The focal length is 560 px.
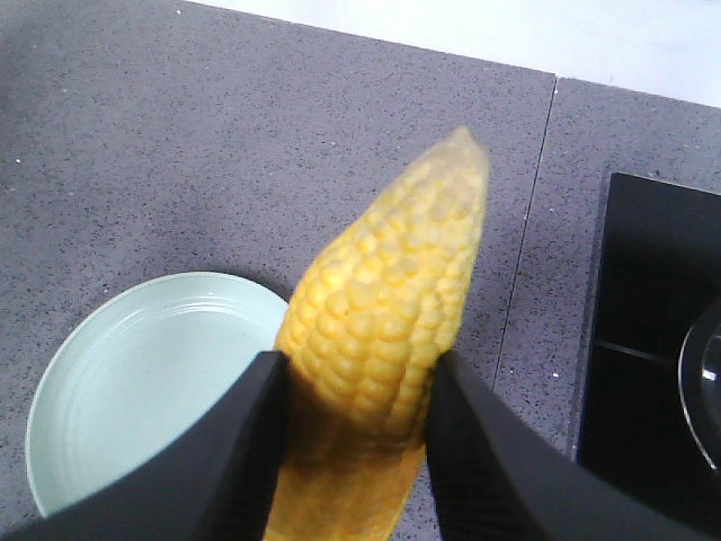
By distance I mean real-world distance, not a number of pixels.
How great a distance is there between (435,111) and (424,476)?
0.324 meters

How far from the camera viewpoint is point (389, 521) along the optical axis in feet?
0.404

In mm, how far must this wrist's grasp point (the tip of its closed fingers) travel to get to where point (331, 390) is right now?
16

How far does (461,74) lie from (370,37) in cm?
10.6

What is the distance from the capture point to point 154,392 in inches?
15.57

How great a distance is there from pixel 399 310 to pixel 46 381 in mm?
364

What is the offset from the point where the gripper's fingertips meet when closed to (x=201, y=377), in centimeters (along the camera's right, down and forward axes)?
(-11.3, 5.8, 27.9)

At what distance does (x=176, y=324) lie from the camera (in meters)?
0.417

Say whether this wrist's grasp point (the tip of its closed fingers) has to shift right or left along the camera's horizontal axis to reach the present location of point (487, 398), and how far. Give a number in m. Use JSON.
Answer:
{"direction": "right", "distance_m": 0.022}

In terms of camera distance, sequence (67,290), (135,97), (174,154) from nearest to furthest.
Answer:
(67,290) → (174,154) → (135,97)

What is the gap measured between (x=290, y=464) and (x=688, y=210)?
46.0 cm

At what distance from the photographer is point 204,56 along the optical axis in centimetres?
57.3

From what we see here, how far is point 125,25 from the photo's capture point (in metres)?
0.601

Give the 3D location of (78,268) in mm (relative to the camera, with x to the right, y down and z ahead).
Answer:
(-228, 12, 455)

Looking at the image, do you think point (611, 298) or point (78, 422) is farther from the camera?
point (611, 298)

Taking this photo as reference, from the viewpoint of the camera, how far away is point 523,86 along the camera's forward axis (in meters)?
0.538

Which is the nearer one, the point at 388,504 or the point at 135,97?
the point at 388,504

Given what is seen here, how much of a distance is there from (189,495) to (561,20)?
53.8 cm

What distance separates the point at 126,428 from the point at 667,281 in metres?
0.412

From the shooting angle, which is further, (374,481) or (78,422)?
(78,422)

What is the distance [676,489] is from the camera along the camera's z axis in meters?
0.362

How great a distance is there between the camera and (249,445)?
0.082 meters

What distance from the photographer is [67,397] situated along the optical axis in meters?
0.387

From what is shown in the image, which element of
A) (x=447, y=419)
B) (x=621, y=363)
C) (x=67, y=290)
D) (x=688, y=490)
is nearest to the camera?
(x=447, y=419)

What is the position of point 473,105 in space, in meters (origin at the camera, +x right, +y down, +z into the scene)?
(0.107, -0.141, 0.528)

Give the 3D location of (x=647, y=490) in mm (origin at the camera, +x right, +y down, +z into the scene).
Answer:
(184, 152, 362)

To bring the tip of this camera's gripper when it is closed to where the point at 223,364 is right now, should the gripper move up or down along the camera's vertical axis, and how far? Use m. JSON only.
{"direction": "down", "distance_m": 0.050}
